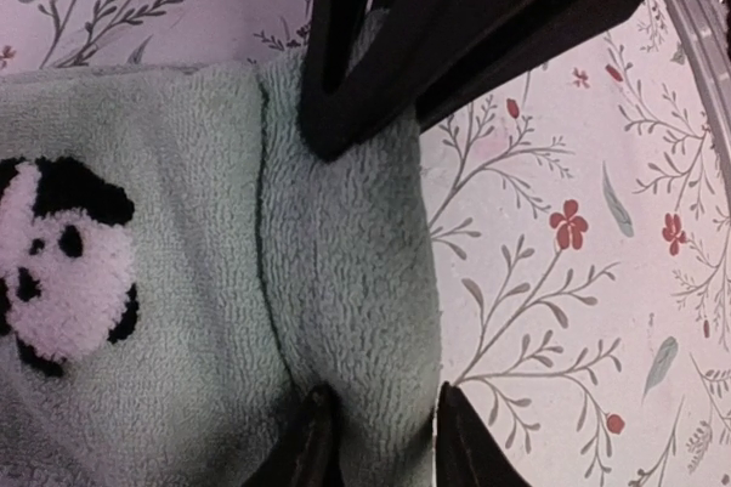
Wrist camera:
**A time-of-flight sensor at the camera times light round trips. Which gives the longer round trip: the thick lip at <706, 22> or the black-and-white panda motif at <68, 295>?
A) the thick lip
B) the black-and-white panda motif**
A

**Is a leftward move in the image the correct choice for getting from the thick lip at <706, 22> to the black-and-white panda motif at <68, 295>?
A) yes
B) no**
A

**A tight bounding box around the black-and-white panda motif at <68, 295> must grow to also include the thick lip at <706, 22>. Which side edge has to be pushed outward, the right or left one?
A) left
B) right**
B

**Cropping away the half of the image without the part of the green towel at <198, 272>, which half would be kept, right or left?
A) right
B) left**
B

